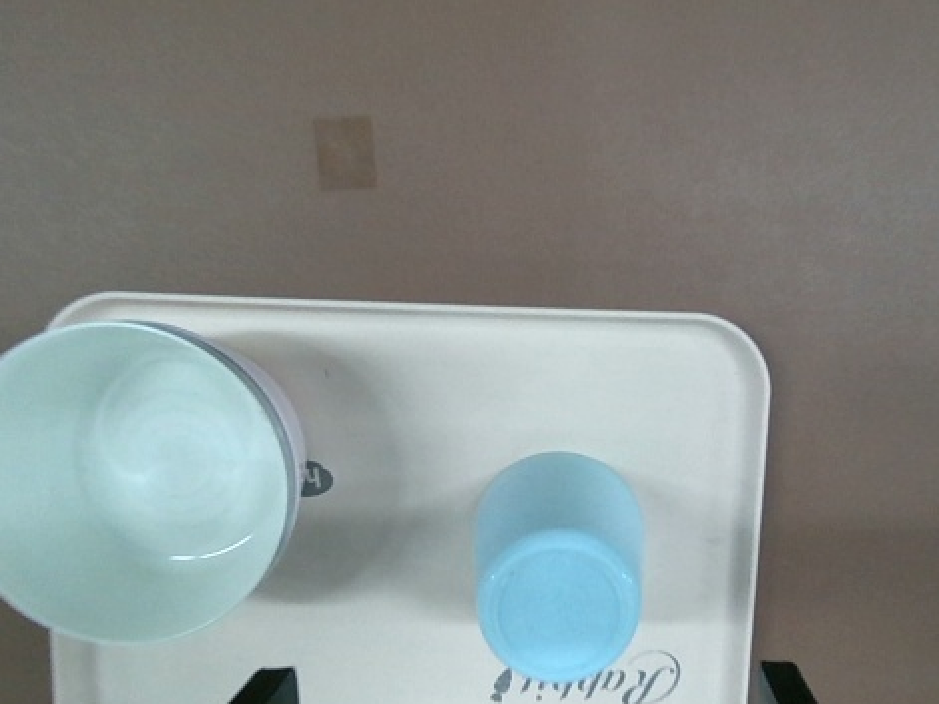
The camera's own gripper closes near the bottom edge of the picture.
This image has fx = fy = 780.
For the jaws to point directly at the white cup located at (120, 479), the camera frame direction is up.
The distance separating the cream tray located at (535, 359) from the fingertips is 185 mm.
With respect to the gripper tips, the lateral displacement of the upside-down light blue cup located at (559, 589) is 3 mm to the right.
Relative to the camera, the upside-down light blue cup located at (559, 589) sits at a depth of 265 mm.
